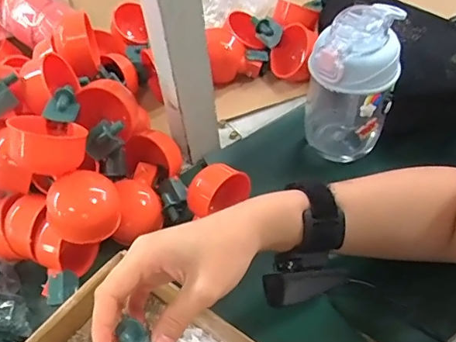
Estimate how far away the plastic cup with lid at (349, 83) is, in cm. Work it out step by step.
Edges: (360, 5), (344, 163)
Actual size: about 16.1 cm
Apparent size = sqrt((360 - 344)^2 + (163 - 5)^2) = 159 px
Focal length: about 460 px
Distance from the camera = focal length * actual size / apparent size = 460 * 16.1 / 159 = 46.6 cm
